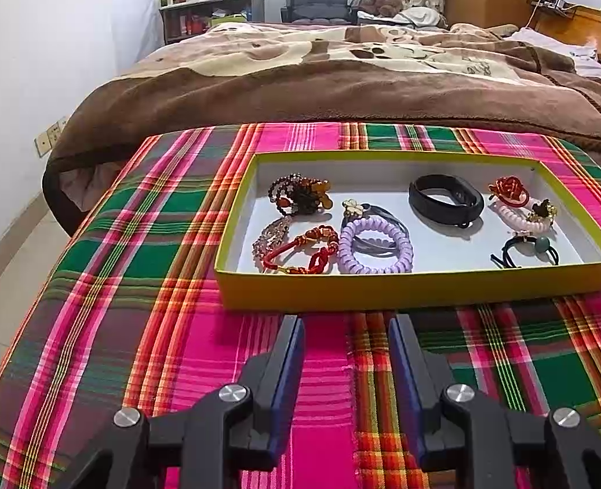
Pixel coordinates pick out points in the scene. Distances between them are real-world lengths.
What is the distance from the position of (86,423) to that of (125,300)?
0.09m

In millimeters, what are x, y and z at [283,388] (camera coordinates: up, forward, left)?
(-36, 85, 5)

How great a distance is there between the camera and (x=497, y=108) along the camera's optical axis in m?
0.69

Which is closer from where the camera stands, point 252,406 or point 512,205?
point 252,406

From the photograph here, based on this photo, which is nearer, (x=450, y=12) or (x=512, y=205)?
(x=512, y=205)

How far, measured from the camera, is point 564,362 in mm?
165

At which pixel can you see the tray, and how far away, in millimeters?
(410, 283), 194 millimeters

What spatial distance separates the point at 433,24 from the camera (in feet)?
7.02

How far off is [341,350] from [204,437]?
0.14 m

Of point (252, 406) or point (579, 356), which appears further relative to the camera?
point (579, 356)

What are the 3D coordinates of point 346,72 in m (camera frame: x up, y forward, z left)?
(0.433, 0.818, -0.106)

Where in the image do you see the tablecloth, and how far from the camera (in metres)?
(132, 290), 0.235 metres

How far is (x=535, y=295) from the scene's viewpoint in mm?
200

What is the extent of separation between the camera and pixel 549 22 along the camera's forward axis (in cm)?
149.7

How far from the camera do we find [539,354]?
6.82 inches

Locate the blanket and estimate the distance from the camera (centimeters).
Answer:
[341, 95], 72.1 centimeters

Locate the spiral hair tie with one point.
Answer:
[373,246]

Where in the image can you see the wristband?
[446, 199]

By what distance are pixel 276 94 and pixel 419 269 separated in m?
0.61

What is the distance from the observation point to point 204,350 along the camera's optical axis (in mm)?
197

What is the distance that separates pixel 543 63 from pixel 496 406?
152.0 cm

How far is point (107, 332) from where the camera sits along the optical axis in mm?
207
